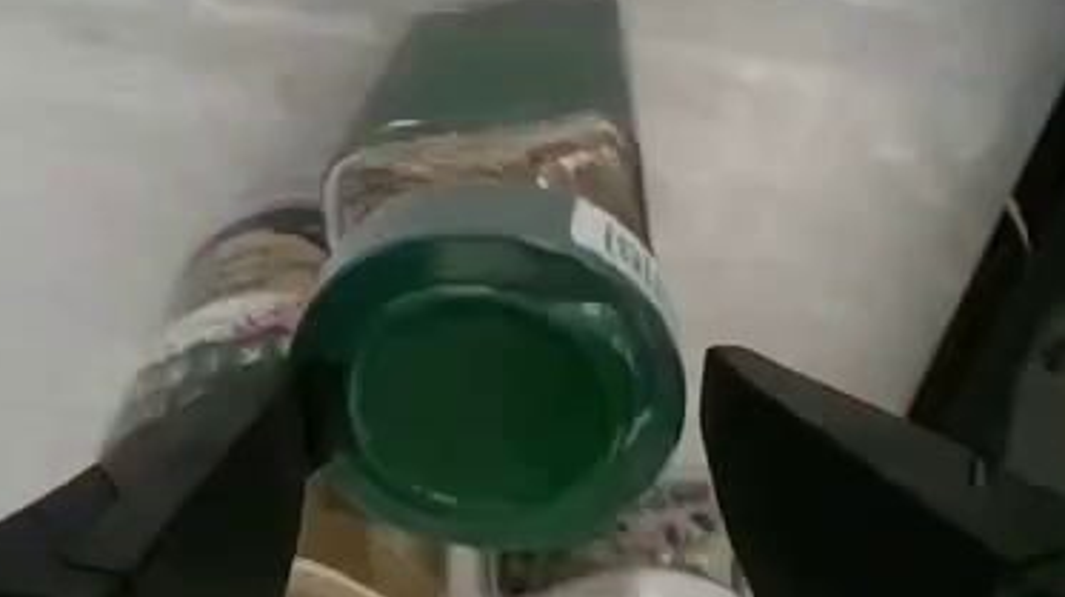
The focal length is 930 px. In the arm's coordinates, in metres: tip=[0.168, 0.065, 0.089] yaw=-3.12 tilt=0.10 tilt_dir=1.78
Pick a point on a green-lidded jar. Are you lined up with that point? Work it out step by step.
Green-lidded jar: at (492, 381)
Spot straight below the gripper: (517, 380)
Error right in the picture ~ -0.004 m
Error up in the picture ~ 0.008 m
Picture right, in the arm's axes = (cos(yaw), sin(yaw)) = (cos(-3.12), sin(-3.12)) = (-1.000, -0.022)
Picture up, in the arm's axes = (-sin(yaw), cos(yaw)) = (0.022, -1.000)
Move = error right * picture right + error up * picture up = -0.004 * (-1.000, -0.022) + 0.008 * (0.022, -1.000) = (0.004, -0.008) m
Goal = tip + move = (0.168, 0.065) + (0.004, -0.008) = (0.172, 0.057) m
Distance to move = sqrt(0.004**2 + (-0.008)**2) = 0.009 m
Lined up (within 0.02 m)? 0.009 < 0.02, so yes
